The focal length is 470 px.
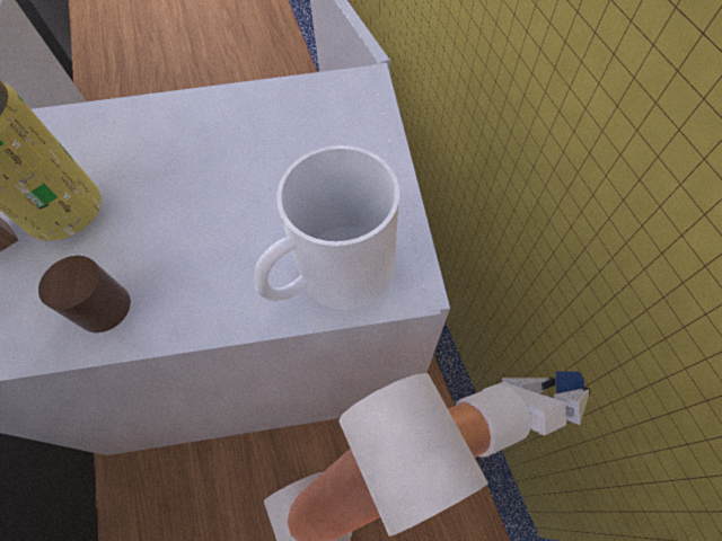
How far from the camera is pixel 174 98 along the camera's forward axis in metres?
0.504

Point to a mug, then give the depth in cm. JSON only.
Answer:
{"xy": [335, 211], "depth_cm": 39.6}

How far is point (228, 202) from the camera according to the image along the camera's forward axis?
0.439m

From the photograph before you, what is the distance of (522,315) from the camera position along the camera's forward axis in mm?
1096

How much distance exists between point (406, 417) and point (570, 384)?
0.403 metres

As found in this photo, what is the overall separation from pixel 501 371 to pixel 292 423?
2.719 ft

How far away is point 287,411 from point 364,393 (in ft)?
0.361

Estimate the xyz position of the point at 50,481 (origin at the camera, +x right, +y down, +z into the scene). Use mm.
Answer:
(-579, 394, 874)

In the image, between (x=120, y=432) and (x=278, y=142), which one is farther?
(x=120, y=432)

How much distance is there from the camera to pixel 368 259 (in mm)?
320

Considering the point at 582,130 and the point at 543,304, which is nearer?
the point at 582,130

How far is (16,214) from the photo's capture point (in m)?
0.382

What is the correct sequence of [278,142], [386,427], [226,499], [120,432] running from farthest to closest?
[226,499] → [120,432] → [278,142] → [386,427]

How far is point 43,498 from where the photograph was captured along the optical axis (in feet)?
2.764

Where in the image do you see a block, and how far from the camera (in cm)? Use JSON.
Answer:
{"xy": [569, 381], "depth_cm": 62.8}

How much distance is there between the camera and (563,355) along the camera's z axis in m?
0.964

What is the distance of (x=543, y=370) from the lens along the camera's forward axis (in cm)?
107.7

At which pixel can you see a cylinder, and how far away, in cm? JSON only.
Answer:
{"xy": [85, 294], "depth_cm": 34.3}

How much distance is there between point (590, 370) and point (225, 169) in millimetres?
759

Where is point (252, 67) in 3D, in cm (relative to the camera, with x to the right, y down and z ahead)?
(-25.0, -46.8, 107.8)
